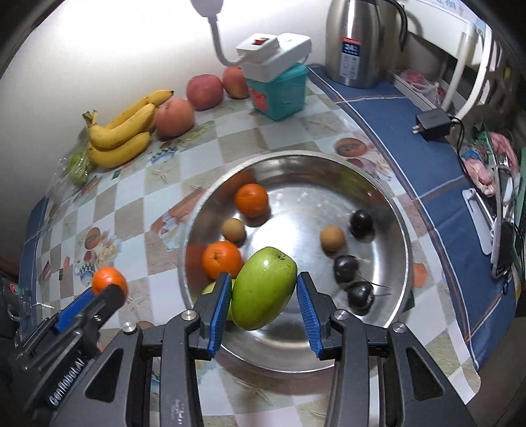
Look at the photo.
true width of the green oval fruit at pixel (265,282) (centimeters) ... 3.4
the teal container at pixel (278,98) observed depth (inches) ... 9.9
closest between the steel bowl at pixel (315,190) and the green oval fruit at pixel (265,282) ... green oval fruit
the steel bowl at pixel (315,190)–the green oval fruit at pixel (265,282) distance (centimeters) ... 15.5
